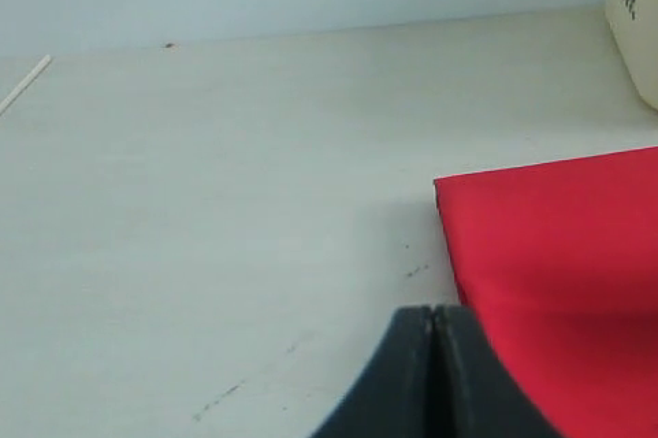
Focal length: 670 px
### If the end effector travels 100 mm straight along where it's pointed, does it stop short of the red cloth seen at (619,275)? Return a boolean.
True

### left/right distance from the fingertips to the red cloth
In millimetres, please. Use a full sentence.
The lateral move that lines the hand up with the red cloth is 96 mm right.

